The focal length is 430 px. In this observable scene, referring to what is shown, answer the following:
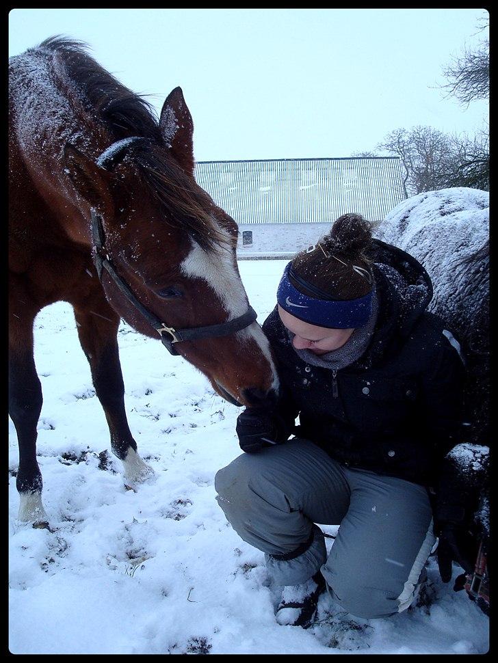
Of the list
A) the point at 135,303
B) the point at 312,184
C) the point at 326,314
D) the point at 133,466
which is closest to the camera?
the point at 326,314

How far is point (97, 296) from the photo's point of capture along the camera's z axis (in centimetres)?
253

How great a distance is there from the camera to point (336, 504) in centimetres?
178

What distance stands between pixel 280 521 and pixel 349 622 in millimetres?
443

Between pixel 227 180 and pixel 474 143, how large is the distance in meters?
16.4

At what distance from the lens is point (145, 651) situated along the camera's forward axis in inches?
61.1

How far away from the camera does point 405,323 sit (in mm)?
1574

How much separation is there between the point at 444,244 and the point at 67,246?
76.7 inches

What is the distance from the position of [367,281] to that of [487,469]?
0.75 meters

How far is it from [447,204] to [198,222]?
1876 mm

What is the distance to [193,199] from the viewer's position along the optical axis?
5.54 ft

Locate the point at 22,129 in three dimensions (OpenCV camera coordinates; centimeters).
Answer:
(-110, -98, 210)

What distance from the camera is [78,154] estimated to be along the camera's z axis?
1584 mm

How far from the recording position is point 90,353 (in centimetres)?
272

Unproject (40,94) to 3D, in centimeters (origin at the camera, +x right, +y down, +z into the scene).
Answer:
(-100, -114, 208)

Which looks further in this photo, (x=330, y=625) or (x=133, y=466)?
(x=133, y=466)

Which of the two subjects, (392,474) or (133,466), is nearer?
(392,474)

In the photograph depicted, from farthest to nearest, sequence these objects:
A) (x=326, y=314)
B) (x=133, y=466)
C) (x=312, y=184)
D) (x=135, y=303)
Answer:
(x=312, y=184)
(x=133, y=466)
(x=135, y=303)
(x=326, y=314)

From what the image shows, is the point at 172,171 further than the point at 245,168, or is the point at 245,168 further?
the point at 245,168

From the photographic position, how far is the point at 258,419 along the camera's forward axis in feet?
5.57

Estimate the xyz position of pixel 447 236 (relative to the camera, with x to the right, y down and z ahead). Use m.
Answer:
(1.03, -0.49, 2.24)

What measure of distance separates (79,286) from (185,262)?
1058mm

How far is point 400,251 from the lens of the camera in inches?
70.1
